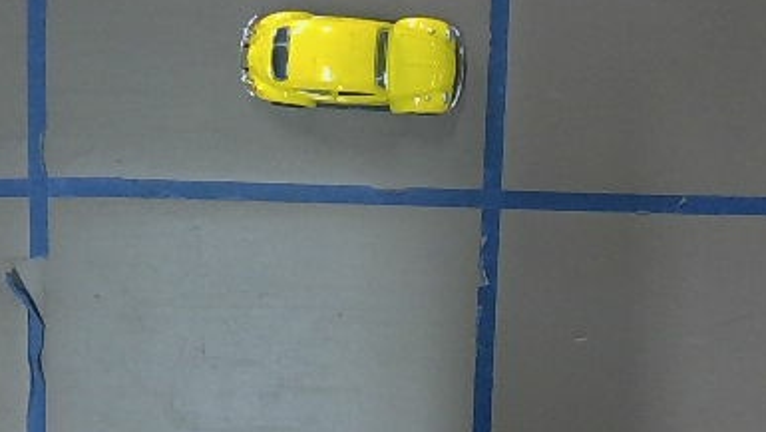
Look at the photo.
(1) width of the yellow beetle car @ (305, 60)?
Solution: around 4.3 centimetres
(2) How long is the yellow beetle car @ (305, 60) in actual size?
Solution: around 11.4 centimetres
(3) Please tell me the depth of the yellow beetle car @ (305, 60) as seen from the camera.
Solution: around 44.5 centimetres
